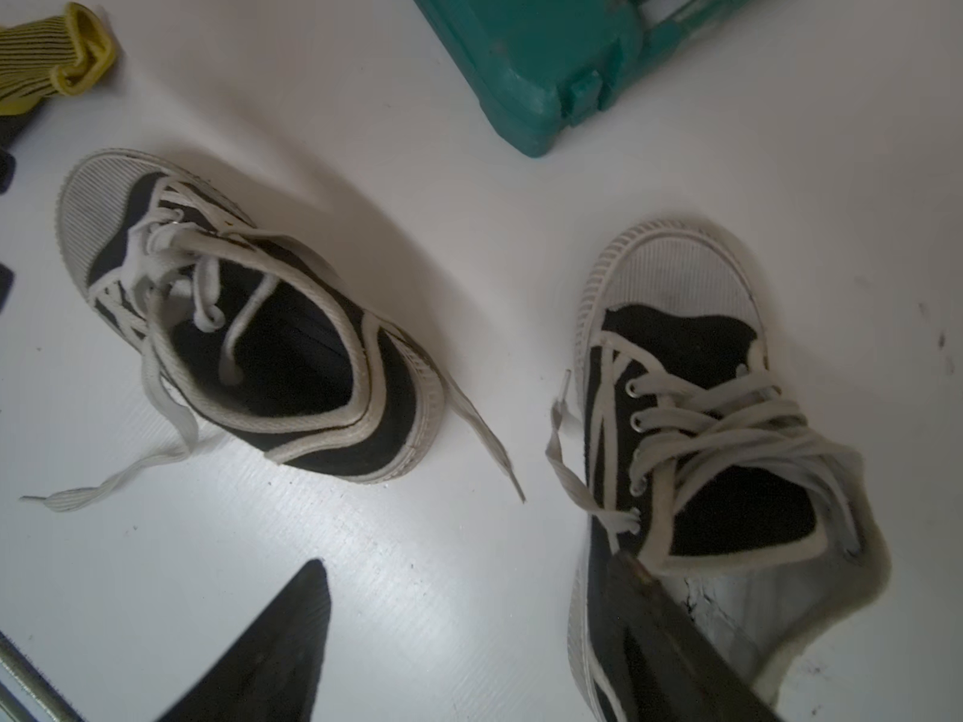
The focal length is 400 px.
Prompt: What distance is the shoe at (716, 490) from the robot's fingertips?
Response: ~124mm

